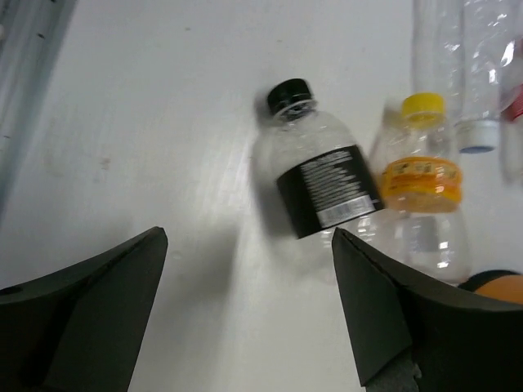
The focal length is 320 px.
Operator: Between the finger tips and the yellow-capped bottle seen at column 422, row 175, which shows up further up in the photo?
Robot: the yellow-capped bottle seen at column 422, row 175
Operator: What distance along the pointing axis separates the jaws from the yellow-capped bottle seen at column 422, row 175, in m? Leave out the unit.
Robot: 0.074
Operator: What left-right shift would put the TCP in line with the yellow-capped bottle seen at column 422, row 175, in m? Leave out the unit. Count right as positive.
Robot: 0.118
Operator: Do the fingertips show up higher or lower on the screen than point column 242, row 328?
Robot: higher
